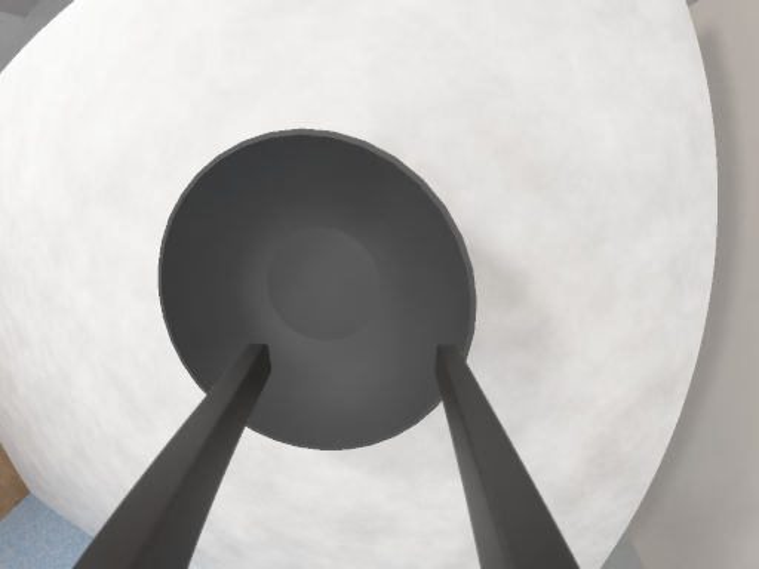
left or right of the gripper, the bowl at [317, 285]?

Left.

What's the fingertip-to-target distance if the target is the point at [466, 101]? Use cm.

16.5 cm.

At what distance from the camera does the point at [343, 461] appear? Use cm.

26.3 cm.

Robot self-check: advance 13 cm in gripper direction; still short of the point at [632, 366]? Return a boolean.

False

